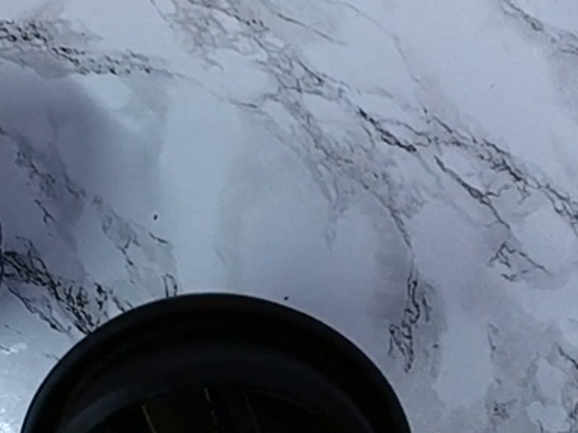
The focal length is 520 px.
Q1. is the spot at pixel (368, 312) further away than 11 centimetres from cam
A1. Yes.

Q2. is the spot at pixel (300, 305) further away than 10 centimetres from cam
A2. Yes.

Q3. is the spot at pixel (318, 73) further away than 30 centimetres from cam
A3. No.

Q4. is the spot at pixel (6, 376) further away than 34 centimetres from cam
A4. No.

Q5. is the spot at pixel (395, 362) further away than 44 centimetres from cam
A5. No.

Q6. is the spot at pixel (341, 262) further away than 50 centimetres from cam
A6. No.

